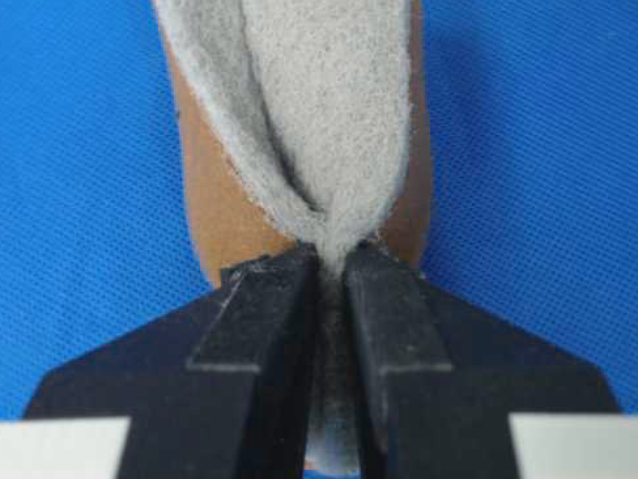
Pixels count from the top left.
<question>Which is the more distant of pixel (11,15) and pixel (275,5)?</question>
<answer>Pixel (11,15), I'd say.</answer>
<question>Which is the more distant of pixel (137,245) and pixel (241,357)?</question>
<answer>Pixel (137,245), I'd say.</answer>
<question>Which is the more distant of pixel (519,364) and pixel (323,462)?</question>
<answer>Pixel (323,462), I'd say.</answer>
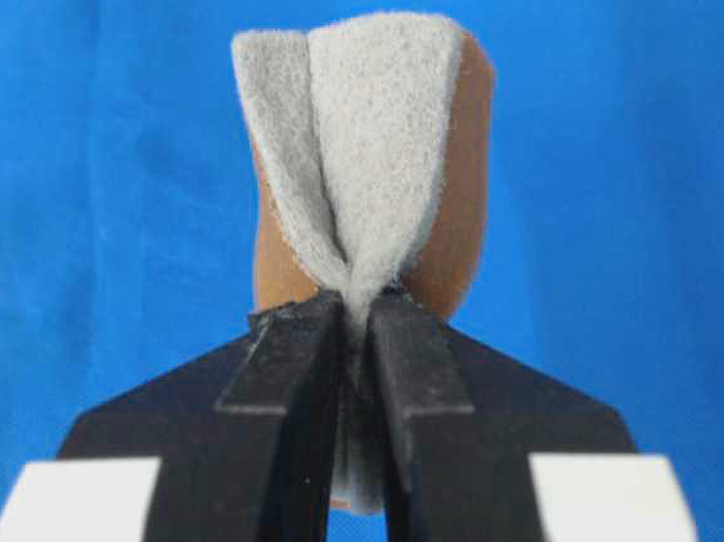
<question>Which is the more distant of pixel (404,310) and pixel (393,187)?</question>
<answer>Pixel (393,187), I'd say.</answer>
